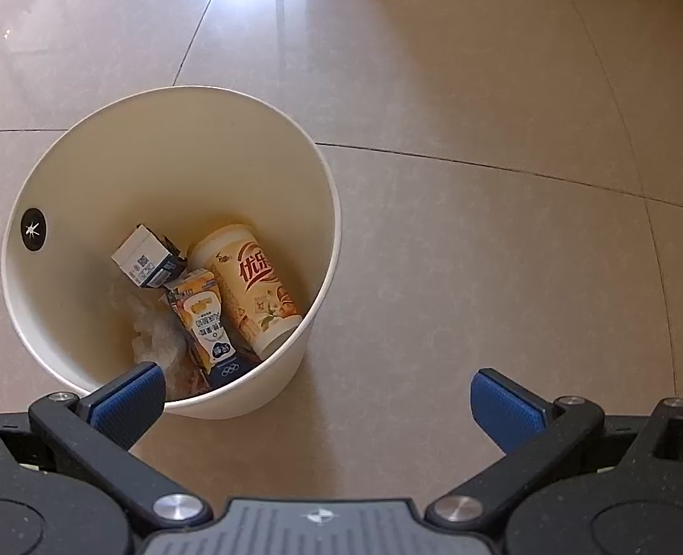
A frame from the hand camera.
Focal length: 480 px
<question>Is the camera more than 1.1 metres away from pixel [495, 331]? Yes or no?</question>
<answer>no</answer>
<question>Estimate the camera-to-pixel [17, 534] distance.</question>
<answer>about 0.044 metres</answer>
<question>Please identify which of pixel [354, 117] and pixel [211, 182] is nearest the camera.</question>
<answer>pixel [211, 182]</answer>
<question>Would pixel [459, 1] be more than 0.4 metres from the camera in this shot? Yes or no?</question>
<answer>yes</answer>
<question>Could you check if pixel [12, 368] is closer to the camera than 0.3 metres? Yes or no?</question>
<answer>no</answer>
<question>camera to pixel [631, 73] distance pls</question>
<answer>about 0.801 metres</answer>
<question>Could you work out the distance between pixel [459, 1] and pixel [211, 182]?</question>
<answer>about 0.710 metres</answer>
